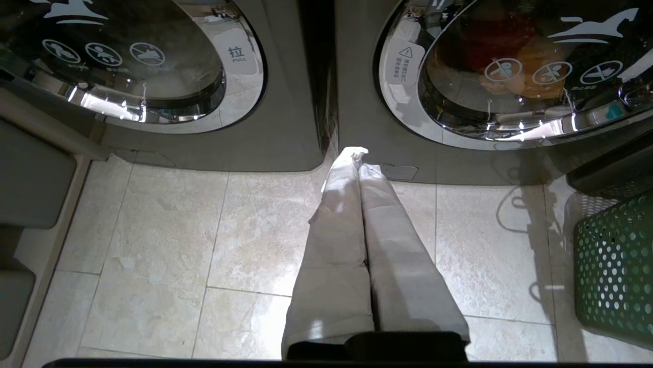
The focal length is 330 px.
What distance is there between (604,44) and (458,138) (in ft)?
1.000

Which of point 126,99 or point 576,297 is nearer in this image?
point 126,99

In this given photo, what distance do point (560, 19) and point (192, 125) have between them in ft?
2.447

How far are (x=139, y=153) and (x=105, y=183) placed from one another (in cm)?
26.4

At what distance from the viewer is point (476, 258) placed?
3.305ft

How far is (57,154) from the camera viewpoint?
110.4 cm

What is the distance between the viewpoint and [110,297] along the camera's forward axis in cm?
106.7

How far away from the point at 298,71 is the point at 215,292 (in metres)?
0.748

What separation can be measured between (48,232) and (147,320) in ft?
1.545

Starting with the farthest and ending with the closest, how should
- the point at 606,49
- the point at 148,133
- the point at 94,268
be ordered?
the point at 94,268
the point at 148,133
the point at 606,49

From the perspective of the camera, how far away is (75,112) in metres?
0.830

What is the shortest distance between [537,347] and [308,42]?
100.4cm

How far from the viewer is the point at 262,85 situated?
661mm

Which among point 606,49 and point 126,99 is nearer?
point 606,49

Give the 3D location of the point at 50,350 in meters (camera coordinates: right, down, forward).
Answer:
(-0.856, 0.516, 1.028)

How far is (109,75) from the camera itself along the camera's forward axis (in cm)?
65.4

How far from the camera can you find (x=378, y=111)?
0.691 meters

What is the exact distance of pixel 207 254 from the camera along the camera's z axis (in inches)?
42.85

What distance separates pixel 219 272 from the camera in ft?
3.496

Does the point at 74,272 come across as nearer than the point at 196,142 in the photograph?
No

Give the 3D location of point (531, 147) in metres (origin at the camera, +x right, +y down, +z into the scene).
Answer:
(0.481, -0.089, 0.755)

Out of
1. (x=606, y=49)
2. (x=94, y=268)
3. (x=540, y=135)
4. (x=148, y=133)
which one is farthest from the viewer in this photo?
(x=94, y=268)

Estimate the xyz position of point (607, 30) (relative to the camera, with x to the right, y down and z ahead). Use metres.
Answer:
(0.385, -0.211, 0.441)
